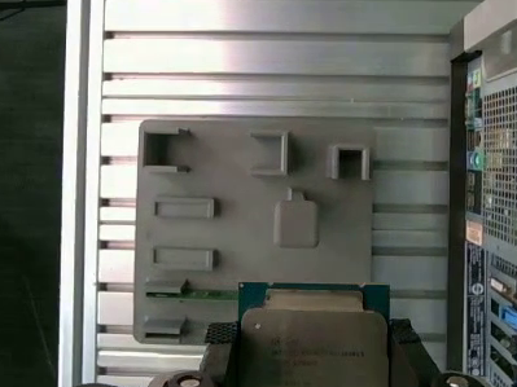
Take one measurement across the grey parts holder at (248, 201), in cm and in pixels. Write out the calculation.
Actual span ≈ 21.7 cm
Edges: (136, 228), (371, 235)
Span in the image = √((371 − 136)² + (235 − 228)²) = 235 px
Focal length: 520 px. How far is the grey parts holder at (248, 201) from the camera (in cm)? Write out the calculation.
Depth = focal length × actual span ÷ span in the image = 520 × 21.7 ÷ 235 = 48.0 cm
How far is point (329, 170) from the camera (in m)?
0.44
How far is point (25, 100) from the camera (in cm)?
136.3
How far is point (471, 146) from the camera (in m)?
0.45
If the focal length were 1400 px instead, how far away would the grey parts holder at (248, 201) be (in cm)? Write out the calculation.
Depth = focal length × actual span ÷ span in the image = 1400 × 21.7 ÷ 235 = 129.3 cm
